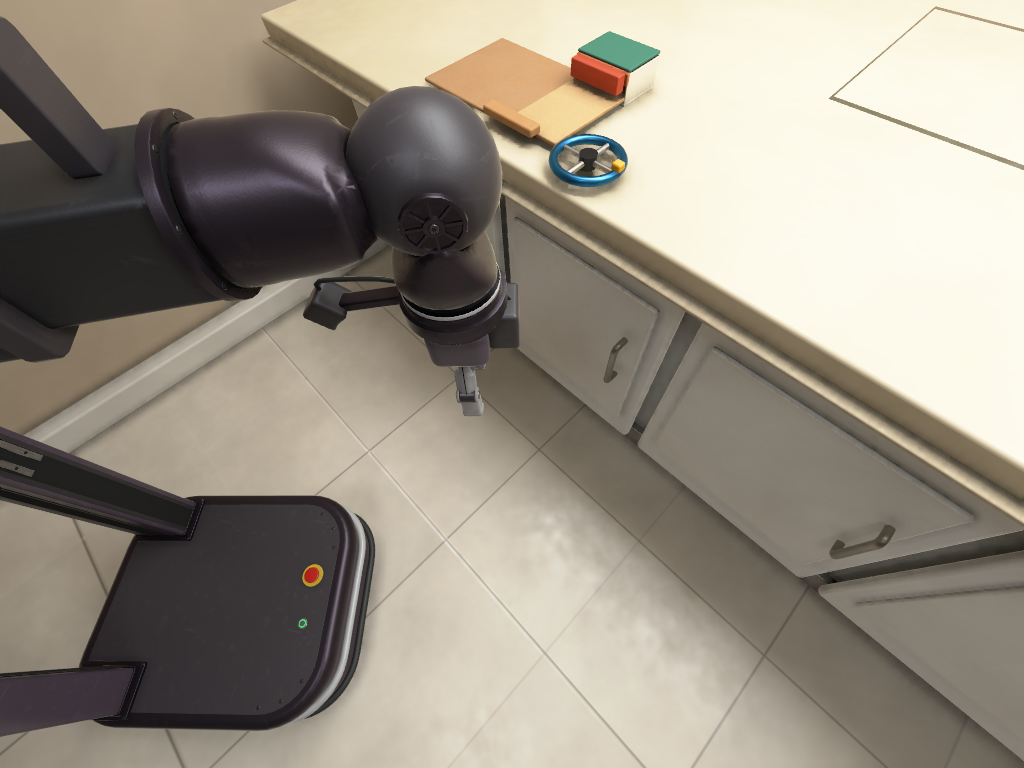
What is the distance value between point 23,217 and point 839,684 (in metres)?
1.587

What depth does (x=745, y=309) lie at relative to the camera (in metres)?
0.584

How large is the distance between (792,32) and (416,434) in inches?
55.27

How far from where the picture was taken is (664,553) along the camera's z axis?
1261 millimetres

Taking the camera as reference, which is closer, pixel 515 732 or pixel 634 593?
pixel 515 732

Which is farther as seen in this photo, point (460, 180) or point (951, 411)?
point (951, 411)

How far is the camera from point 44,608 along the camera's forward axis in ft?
4.135

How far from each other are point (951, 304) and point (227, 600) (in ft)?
4.651

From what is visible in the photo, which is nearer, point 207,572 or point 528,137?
point 528,137

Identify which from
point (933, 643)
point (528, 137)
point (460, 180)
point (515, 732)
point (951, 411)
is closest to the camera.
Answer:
point (460, 180)

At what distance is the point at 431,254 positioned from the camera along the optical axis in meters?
0.208

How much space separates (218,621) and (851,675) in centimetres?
152.5

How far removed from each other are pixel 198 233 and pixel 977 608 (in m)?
1.177

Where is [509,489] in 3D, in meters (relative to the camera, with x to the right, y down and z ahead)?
(-0.008, 0.330, 1.373)

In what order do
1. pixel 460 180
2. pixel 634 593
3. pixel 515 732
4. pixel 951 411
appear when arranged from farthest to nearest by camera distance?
pixel 634 593
pixel 515 732
pixel 951 411
pixel 460 180

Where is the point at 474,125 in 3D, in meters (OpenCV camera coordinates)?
(-0.016, -0.111, 0.189)

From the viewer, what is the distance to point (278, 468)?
1441 mm

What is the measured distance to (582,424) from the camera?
57.96 inches

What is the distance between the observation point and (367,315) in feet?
5.730

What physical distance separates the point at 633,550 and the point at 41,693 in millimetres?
1268

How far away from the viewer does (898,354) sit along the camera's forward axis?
0.527m

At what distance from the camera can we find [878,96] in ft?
2.605

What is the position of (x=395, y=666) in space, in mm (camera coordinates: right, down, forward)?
(-306, 742, 1153)
